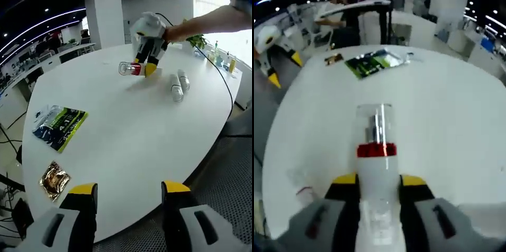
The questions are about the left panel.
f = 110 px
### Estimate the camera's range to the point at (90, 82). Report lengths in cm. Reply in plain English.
Along the camera's viewing axis, the point at (90, 82) is 37.9 cm out.

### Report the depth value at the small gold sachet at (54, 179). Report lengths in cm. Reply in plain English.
In this image, the depth of the small gold sachet at (54, 179) is roughly 15.6 cm.

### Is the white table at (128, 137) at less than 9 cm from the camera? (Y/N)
N

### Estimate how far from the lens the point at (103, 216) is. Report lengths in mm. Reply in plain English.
The distance between the lens and the point at (103, 216) is 120 mm.

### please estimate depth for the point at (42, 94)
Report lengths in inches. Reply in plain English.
The camera is separated from the point at (42, 94) by 15.6 in.

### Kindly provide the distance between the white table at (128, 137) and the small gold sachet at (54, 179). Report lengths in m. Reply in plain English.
The segment joining the white table at (128, 137) and the small gold sachet at (54, 179) has a length of 0.166 m.

